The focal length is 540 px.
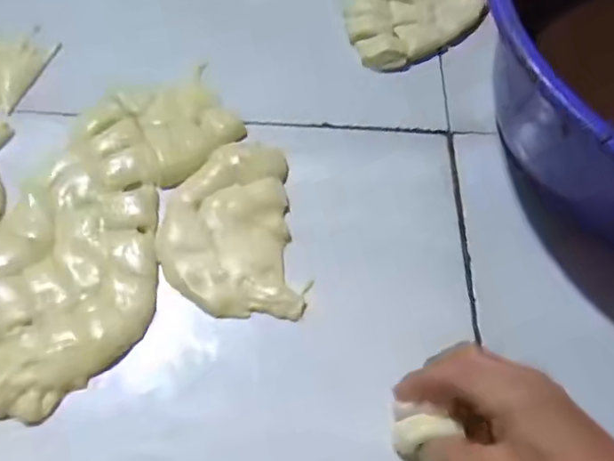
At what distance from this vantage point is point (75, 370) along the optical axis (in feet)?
1.260

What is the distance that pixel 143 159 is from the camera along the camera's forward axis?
0.472 meters

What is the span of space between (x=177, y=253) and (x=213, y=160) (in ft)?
0.299

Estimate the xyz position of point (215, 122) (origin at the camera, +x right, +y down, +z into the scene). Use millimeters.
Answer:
(-84, -99, 493)

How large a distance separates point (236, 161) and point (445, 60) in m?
0.251

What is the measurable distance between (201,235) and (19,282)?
14.0 cm

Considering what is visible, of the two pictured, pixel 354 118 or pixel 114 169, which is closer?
pixel 114 169

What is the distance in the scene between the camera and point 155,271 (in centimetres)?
42.6

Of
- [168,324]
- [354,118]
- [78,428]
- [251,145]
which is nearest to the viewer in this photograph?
[78,428]

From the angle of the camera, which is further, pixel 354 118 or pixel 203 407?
pixel 354 118

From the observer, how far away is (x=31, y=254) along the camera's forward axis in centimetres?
42.2

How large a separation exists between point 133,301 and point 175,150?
14.0cm

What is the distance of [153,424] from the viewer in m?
0.403

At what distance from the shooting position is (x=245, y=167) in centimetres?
46.2

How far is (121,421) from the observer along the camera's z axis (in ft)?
1.282

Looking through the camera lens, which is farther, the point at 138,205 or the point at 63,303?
the point at 138,205

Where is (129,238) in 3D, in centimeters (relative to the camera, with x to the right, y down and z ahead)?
(-14.4, 0.6, 43.5)

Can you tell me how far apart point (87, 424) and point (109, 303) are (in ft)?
0.282

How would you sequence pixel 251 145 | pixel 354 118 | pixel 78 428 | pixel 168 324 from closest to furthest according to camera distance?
1. pixel 78 428
2. pixel 168 324
3. pixel 251 145
4. pixel 354 118

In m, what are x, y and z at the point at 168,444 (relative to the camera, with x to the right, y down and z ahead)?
(-0.104, 0.160, 0.404)

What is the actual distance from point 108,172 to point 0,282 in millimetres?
123

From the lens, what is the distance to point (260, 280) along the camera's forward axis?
42.5 cm

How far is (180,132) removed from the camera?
1.594 feet
